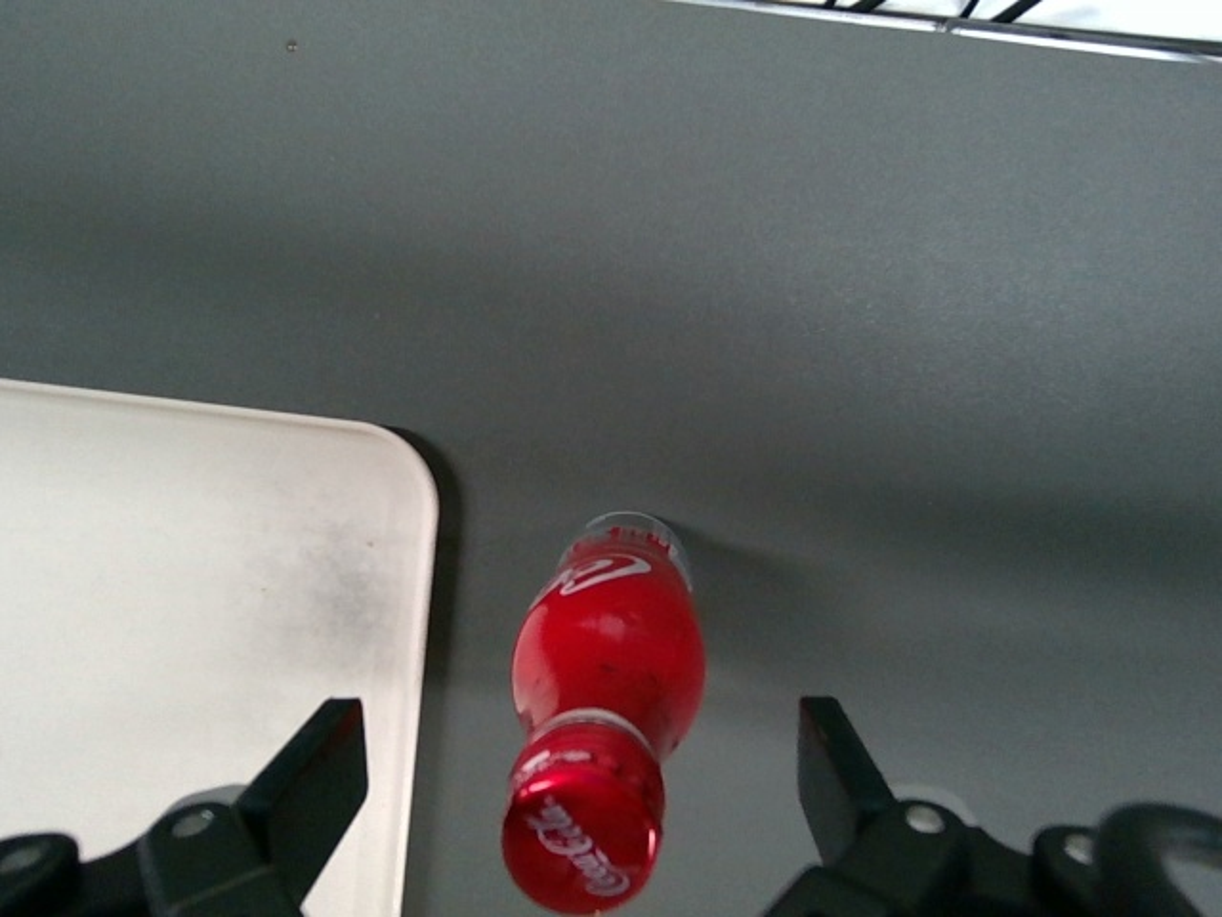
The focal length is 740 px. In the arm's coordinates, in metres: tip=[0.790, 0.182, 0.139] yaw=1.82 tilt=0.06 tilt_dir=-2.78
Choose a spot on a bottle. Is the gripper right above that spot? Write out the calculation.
Bottle: at (608, 671)
Going straight down, the gripper lands at: (573, 712)
Error right in the image ≈ 0.007 m
Error up in the image ≈ 0.007 m
Image right, in the arm's axes = (cos(yaw), sin(yaw)) = (cos(1.82), sin(1.82)) = (-0.247, 0.969)
Image up, in the arm's axes = (-sin(yaw), cos(yaw)) = (-0.969, -0.247)
Move = error right · image right + error up · image up = 0.007 · (-0.247, 0.969) + 0.007 · (-0.969, -0.247) = (-0.009, 0.005) m
Goal = tip + move = (0.790, 0.182) + (-0.009, 0.005) = (0.781, 0.187) m
Length of the move = √((-0.009)² + 0.005²) = 0.010 m
Lined up (within 0.02 m)? 0.010 < 0.02, so yes
